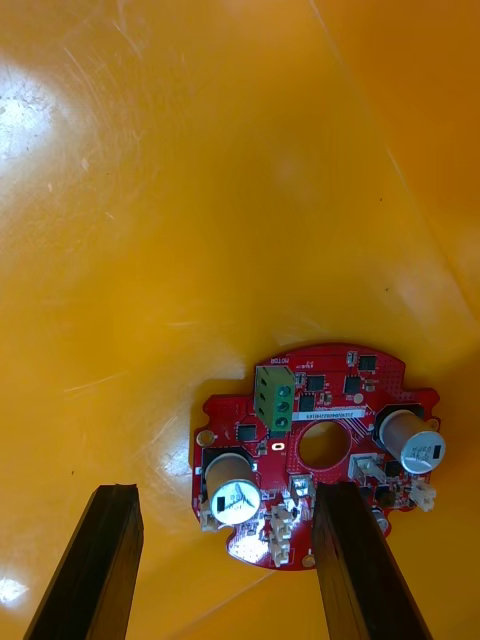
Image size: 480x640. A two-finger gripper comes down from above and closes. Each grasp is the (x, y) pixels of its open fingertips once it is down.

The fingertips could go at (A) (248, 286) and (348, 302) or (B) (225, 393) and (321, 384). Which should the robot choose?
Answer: B

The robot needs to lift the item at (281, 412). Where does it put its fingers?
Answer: [[221, 386], [318, 397]]

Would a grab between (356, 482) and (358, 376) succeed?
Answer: No

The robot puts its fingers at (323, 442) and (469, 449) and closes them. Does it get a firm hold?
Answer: Yes

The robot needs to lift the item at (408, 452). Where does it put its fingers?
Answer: [[364, 473], [441, 393]]

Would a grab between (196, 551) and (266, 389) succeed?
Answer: No

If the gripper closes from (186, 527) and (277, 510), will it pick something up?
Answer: No

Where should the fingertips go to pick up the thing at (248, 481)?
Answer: [[172, 492], [285, 460]]

